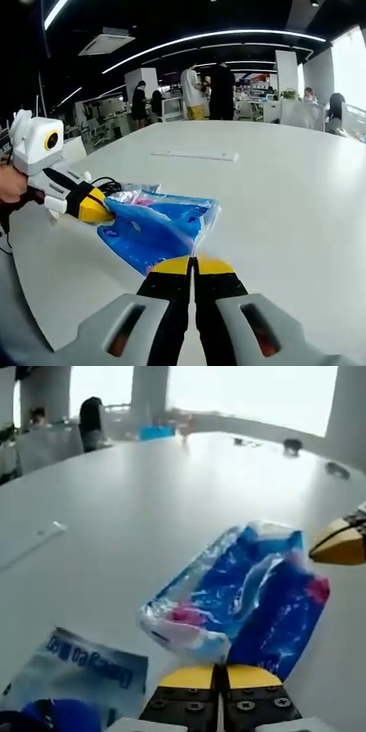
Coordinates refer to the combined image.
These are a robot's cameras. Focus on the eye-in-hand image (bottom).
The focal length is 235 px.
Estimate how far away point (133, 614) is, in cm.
22.2
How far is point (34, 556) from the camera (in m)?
0.273
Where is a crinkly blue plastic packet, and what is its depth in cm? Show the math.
Location: (238, 593)
Edges: (185, 568), (315, 627)
Span in pixels = √((315 - 185)² + (627 - 568)²) = 143 px
Real span ≈ 10.3 cm
Distance from the camera = focal length · real span / span in pixels = 235 · 10.3 / 143 = 16.9 cm
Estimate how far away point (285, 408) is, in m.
1.677
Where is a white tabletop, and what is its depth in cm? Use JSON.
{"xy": [92, 524], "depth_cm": 35.3}
